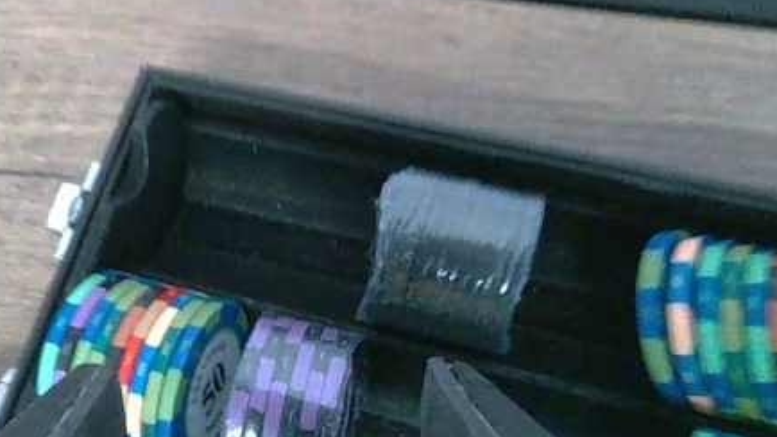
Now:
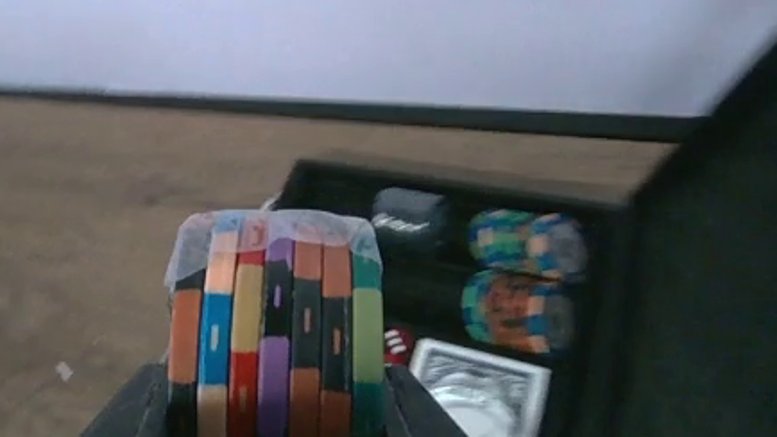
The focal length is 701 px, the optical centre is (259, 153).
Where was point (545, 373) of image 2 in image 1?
out of view
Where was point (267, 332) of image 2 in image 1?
moved
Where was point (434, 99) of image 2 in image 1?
out of view
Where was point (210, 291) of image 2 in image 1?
moved
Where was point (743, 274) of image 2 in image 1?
out of view
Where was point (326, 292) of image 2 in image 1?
moved
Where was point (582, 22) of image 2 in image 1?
out of view
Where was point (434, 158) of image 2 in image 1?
[442, 63]
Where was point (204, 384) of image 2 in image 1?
on the gripper
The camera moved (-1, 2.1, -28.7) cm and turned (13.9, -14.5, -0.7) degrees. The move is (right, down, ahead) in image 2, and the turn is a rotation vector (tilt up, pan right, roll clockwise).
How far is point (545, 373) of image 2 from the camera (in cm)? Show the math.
In image 1: out of view, so can't triangulate
Depth by eye ≈ 34.4 cm
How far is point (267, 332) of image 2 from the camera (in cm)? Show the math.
In image 1: it moved, so can't triangulate
Depth by eye ≈ 8.1 cm
